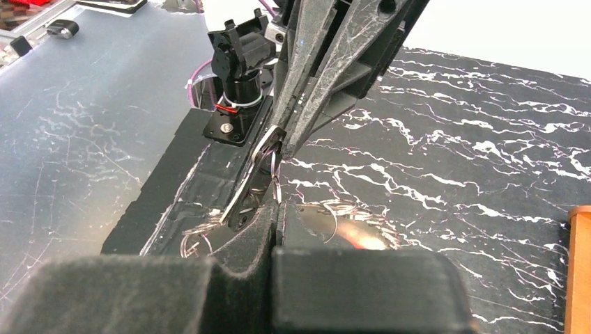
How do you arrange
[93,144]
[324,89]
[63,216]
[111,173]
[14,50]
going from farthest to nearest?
[14,50] → [93,144] → [111,173] → [63,216] → [324,89]

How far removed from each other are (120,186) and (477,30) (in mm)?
720

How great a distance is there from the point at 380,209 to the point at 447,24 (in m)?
0.462

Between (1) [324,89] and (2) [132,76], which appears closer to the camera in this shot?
(1) [324,89]

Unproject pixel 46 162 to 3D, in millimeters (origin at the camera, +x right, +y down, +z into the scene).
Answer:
(-365, -11, 437)

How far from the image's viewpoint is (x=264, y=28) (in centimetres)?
41.0

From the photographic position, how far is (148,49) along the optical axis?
0.609 metres

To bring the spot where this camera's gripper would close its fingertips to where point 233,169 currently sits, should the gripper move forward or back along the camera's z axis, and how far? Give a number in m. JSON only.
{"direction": "forward", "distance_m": 0.294}

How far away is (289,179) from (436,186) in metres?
0.214

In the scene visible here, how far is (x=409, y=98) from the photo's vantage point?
1.801ft

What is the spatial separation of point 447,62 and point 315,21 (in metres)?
0.593

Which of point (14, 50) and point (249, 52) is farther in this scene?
point (14, 50)

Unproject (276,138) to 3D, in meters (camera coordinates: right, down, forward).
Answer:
(-0.009, -0.015, 0.137)

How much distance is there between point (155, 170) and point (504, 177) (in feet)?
1.703

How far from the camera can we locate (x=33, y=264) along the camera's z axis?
35.0 cm

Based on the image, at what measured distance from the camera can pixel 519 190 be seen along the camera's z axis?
43.9 centimetres

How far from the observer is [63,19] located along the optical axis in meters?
0.623

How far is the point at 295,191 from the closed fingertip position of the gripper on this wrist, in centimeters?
27.4

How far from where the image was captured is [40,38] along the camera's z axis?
0.620 metres

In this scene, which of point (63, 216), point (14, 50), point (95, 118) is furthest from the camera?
point (14, 50)

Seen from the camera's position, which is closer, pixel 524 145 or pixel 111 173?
pixel 111 173

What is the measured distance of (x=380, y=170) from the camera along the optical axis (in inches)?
17.73

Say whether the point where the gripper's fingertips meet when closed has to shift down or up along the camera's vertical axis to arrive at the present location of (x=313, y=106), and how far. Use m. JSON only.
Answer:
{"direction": "up", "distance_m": 0.046}

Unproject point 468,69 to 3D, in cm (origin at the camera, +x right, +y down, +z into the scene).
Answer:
(35.0, -20.3, 60.8)

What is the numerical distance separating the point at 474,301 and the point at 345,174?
0.221m

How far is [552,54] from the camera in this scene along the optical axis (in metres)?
0.616

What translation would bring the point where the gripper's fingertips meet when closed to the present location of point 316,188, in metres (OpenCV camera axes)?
(0.037, 0.009, 0.278)
